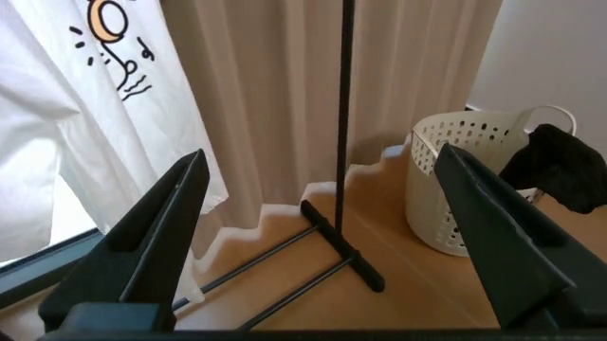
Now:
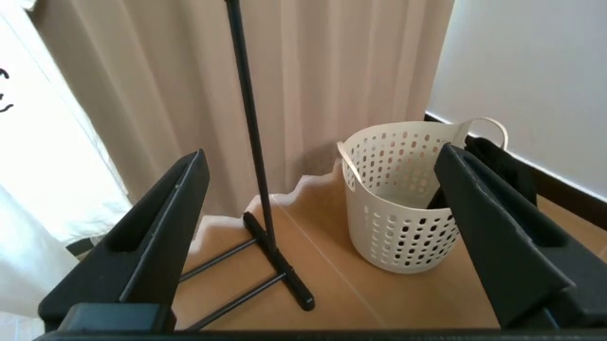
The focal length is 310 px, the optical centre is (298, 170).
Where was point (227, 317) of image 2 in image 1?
[300, 300]
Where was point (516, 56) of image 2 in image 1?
[569, 46]
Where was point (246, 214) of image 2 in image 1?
[303, 202]
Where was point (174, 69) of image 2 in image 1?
[255, 58]
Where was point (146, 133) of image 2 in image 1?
[228, 120]
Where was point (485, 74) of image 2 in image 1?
[533, 65]
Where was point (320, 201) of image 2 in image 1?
[371, 190]
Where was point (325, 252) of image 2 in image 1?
[386, 238]
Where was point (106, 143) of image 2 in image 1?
hidden
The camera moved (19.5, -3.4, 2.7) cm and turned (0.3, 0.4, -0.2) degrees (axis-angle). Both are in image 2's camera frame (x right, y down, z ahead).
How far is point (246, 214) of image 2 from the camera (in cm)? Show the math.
Match in image 1: (303, 202)
Lens distortion: small
Corrected for the turn = (303, 202) rotated by (-0.3, -0.4, 0.2) degrees = (301, 204)
Parallax in x = 301 - 246 = 55 px
Pixels from centre = 301 - 298 = 3 px
Depth = (focal length * move right - pixels from centre * move ahead) / parallax = (310 * 19.5 - 3 * 2.7) / 55 = (6045 - 8.1) / 55 = 6036.9 / 55 = 109.8 cm
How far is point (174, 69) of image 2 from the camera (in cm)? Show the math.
Match in image 1: (255, 58)
Lens distortion: small
Corrected for the turn = (255, 58) rotated by (-0.3, -0.4, 0.2) degrees = (253, 60)
Parallax in x = 253 - 174 = 79 px
Pixels from centre = 253 - 298 = -45 px
Depth = (focal length * move right - pixels from centre * move ahead) / parallax = (310 * 19.5 - (-45) * 2.7) / 79 = (6045 - (-121.5)) / 79 = 6166.5 / 79 = 78.1 cm
